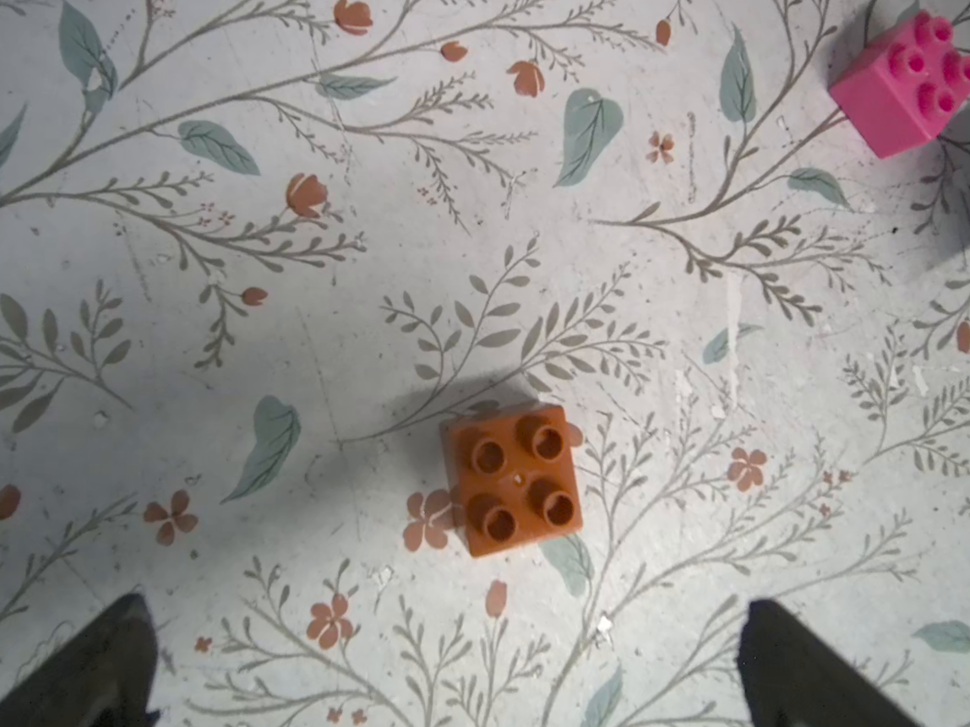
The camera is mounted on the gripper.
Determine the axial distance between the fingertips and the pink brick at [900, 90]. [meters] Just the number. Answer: 0.136
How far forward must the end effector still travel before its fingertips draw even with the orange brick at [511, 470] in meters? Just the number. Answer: 0.052
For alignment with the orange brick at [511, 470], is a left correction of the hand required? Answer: no
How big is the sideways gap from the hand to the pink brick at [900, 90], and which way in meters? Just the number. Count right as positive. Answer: 0.144
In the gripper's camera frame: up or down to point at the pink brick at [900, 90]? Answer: up
